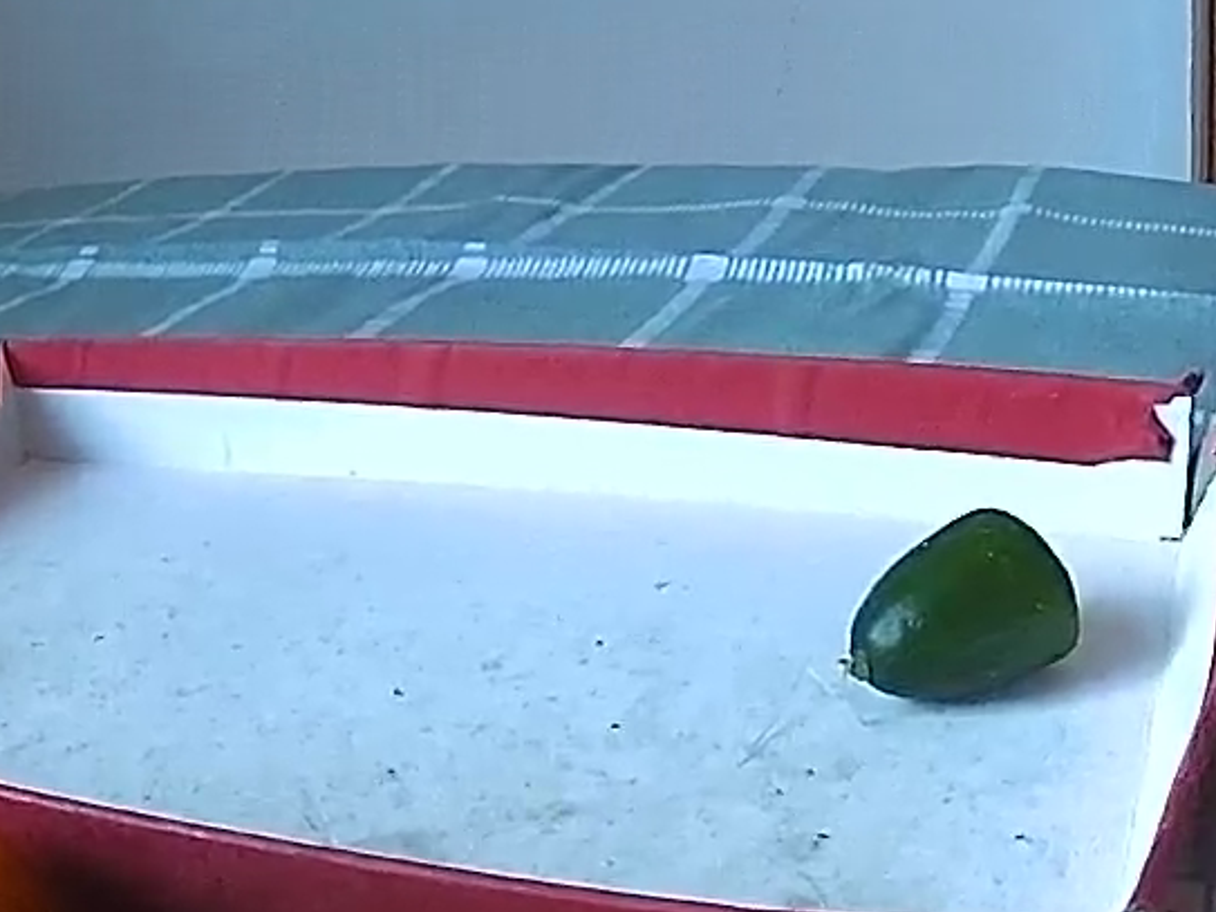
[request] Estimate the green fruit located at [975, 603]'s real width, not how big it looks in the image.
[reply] 0.029 metres
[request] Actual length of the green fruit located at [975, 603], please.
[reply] 0.042 metres
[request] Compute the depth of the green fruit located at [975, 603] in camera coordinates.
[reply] 0.285 metres
